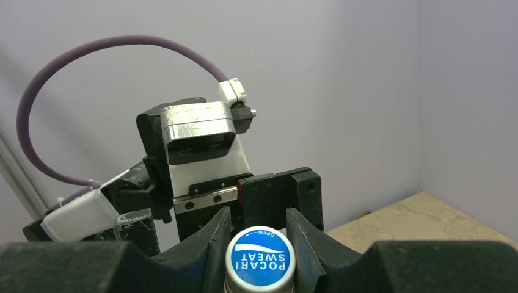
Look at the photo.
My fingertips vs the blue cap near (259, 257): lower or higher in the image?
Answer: Higher
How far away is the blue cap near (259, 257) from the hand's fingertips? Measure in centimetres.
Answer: About 4.7 cm
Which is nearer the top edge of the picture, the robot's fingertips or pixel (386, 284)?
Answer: The robot's fingertips
